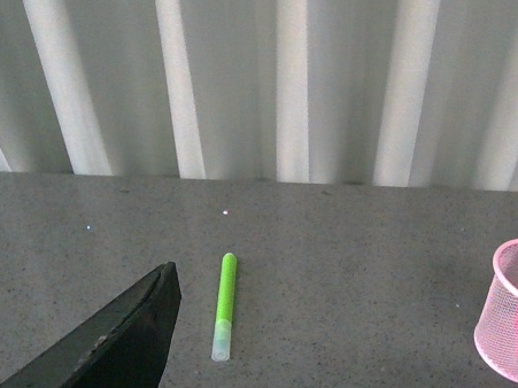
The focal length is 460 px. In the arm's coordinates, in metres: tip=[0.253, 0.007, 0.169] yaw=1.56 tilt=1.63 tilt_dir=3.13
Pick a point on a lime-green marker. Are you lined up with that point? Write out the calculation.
Lime-green marker: pixel (224, 307)
Spot straight below the gripper: below the image
Gap right in the image ≈ -0.094 m
Gap up in the image ≈ 0.270 m
Image right, in the arm's axes = (cos(yaw), sin(yaw)) = (cos(1.56), sin(1.56)) = (0.011, 1.000)
Image up, in the arm's axes = (-sin(yaw), cos(yaw)) = (-1.000, 0.011)
Move = gap right × image right + gap up × image up = -0.094 × (0.011, 1.000) + 0.270 × (-1.000, 0.011) = (-0.271, -0.091) m
Goal = tip + move = (0.253, 0.007) + (-0.271, -0.091) = (-0.018, -0.084) m
Distance to move = √((-0.271)² + (-0.091)²) = 0.286 m
Lined up (within 0.02 m)? 0.286 ≥ 0.02, so no
